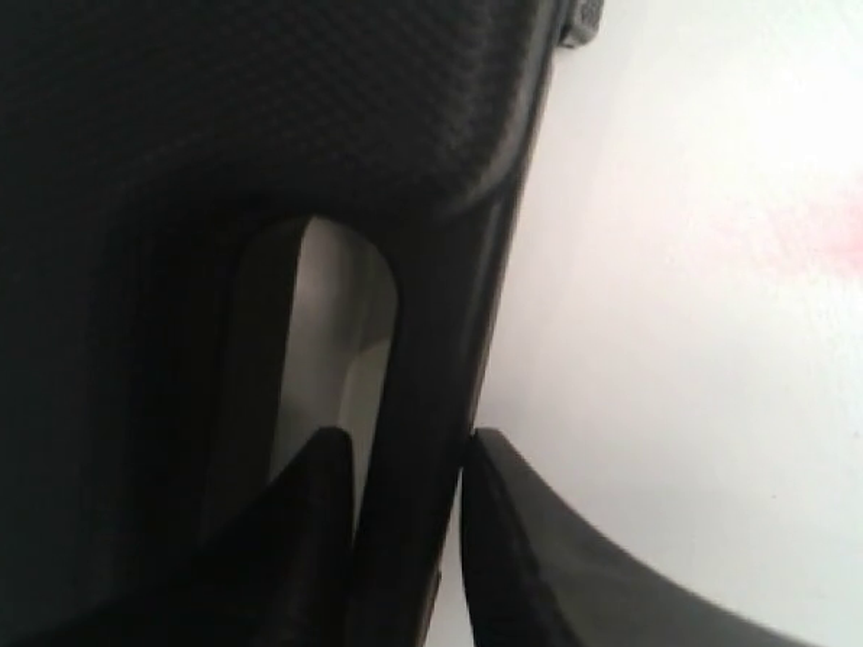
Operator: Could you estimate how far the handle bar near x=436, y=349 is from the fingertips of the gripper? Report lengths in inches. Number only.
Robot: 1.3
